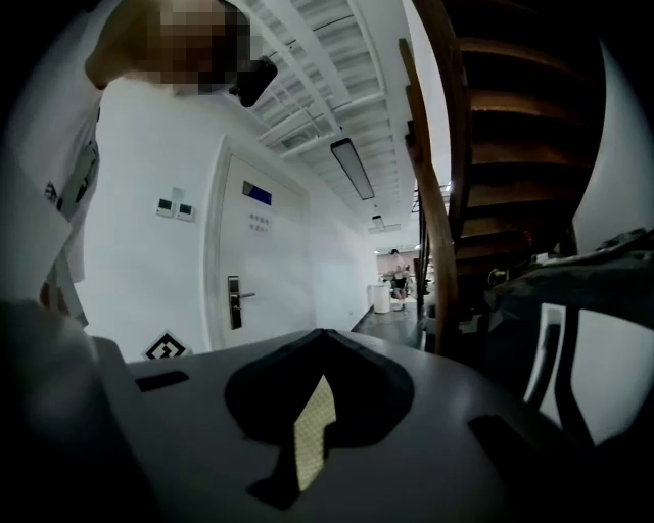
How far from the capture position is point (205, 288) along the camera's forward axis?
2.340 feet

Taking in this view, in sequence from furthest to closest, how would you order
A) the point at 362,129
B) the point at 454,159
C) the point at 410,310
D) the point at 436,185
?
1. the point at 410,310
2. the point at 362,129
3. the point at 436,185
4. the point at 454,159

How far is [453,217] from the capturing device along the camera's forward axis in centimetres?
90.0

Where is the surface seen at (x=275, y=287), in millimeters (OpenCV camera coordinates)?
(-417, 259, 1208)

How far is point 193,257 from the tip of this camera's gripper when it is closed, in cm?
91.6

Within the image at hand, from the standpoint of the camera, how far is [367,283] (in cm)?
403.5

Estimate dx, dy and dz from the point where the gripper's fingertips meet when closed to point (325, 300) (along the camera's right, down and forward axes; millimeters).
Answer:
(-4, 520, 1805)

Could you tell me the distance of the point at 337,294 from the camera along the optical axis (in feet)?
7.415

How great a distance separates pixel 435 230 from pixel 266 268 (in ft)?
4.441

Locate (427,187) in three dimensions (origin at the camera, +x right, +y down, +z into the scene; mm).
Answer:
(831, -563, 1066)

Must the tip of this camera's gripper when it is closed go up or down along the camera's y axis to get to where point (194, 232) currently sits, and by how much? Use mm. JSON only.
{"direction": "up", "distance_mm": 184}

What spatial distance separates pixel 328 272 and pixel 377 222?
2068 mm

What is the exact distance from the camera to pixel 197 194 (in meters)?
0.711

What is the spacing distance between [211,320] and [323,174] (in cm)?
224.8

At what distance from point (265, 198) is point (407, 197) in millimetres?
2715

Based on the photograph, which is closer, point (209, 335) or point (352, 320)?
point (209, 335)

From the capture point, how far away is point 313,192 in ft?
6.501

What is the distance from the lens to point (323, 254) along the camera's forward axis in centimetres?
202.0

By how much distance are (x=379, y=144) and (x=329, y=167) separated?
2.443 ft

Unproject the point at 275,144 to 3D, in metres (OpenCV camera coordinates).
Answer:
(-0.529, -1.161, 1.350)

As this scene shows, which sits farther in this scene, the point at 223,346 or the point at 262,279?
the point at 262,279

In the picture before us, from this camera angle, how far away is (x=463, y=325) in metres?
1.069

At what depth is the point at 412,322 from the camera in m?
2.754

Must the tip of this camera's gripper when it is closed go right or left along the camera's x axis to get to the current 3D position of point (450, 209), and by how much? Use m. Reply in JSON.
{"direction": "right", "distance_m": 0.916}

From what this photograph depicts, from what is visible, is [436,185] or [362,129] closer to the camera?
[436,185]

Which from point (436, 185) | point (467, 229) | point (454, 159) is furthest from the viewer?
point (436, 185)

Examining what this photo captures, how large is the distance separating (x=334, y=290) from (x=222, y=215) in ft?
5.629
